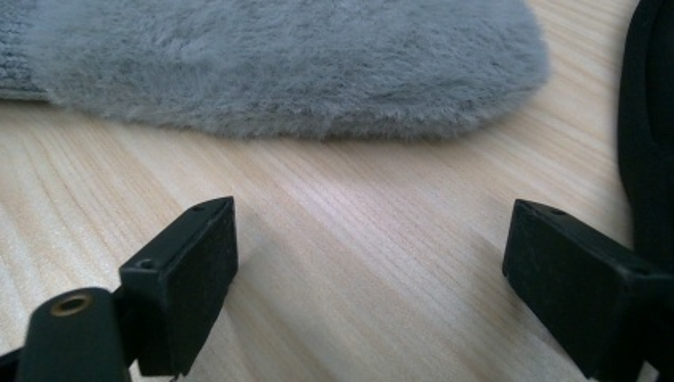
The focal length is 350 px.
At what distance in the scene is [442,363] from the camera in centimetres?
9.1

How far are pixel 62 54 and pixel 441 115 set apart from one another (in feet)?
0.40

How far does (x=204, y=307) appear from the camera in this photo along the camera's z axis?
67 millimetres

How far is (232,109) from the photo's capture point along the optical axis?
11.5 cm

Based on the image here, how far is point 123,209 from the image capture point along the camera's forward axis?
112mm

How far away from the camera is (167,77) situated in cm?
11.2

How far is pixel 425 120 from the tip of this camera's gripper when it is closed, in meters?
0.04

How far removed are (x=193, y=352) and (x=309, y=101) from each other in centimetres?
7.8

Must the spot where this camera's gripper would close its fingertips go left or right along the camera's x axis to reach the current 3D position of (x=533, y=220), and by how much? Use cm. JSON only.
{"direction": "right", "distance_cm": 3.5}

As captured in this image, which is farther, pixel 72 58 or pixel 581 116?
pixel 581 116

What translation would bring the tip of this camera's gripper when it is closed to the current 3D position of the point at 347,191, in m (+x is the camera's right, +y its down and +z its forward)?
(-0.005, -0.006, 0.003)

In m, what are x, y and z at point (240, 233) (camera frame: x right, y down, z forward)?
(-0.030, 0.013, 0.108)

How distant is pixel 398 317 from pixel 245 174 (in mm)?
67

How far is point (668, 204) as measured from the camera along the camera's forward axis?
0.344 ft

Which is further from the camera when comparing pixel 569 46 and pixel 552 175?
pixel 569 46

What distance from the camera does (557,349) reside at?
9.3 cm

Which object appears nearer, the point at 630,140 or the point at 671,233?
the point at 671,233

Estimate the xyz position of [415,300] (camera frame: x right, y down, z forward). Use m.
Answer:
(0.023, 0.031, 0.099)

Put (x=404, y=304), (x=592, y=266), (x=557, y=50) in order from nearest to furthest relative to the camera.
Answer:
(x=592, y=266), (x=404, y=304), (x=557, y=50)

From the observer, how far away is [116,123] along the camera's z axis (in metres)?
0.13

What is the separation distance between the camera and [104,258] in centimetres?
10.4

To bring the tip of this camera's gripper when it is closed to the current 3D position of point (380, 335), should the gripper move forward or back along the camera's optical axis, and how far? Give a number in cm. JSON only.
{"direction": "back", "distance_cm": 1.8}

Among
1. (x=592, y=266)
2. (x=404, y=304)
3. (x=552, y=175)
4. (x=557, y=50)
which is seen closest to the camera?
(x=592, y=266)

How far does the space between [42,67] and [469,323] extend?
15.5 cm

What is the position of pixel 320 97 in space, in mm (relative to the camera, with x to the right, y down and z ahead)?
(-5, -30, 110)

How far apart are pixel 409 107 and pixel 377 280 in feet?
0.18

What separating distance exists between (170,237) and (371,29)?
0.08 metres
